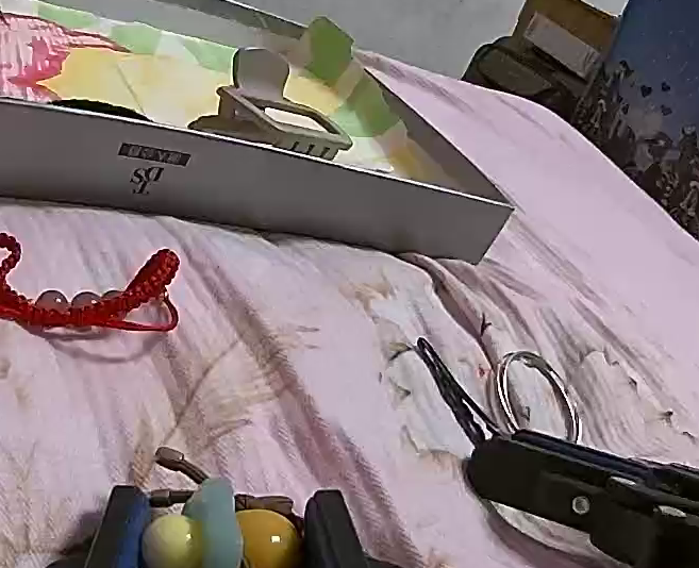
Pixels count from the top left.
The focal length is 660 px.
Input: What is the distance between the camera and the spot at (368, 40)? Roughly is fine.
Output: 251 centimeters
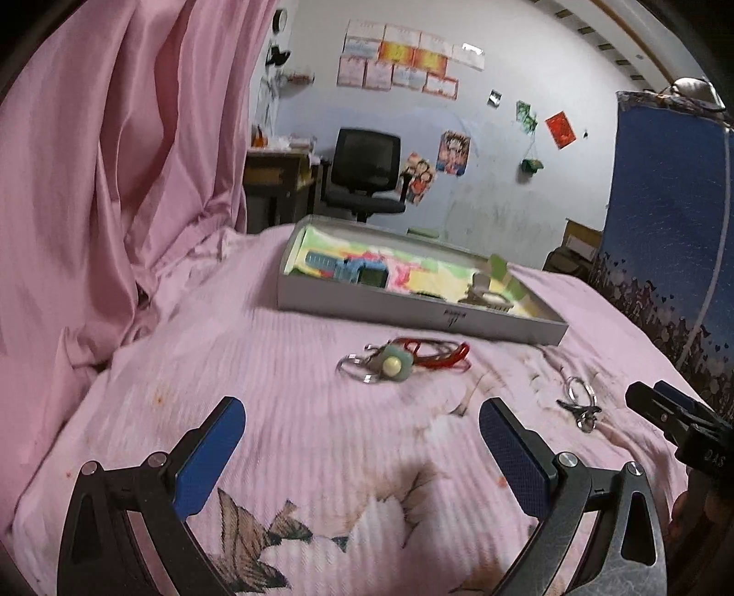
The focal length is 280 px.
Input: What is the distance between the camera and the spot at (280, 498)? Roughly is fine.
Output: 9 centimeters
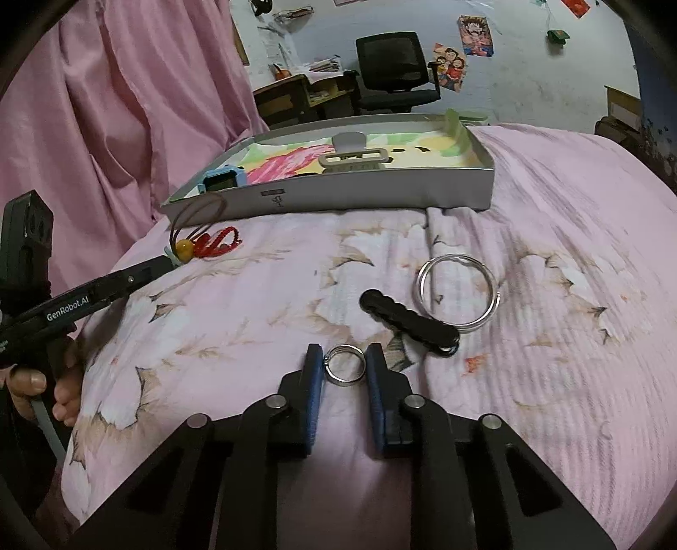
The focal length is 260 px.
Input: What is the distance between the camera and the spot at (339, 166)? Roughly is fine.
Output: 20 centimeters
